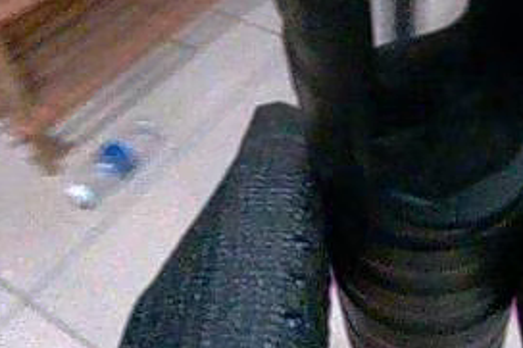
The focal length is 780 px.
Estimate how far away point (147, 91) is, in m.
1.149
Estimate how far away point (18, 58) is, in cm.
115.7
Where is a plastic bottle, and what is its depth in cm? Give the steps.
Pixel: (118, 158)
Edge pixels: (71, 200), (154, 126)
Size in pixels = √((154 − 71)² + (200 − 126)²) = 111 px
Physical size ≈ 15.2 cm
Distance = focal length × physical size / size in pixels = 780 × 15.2 / 111 = 106.8 cm
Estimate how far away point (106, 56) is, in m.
1.165
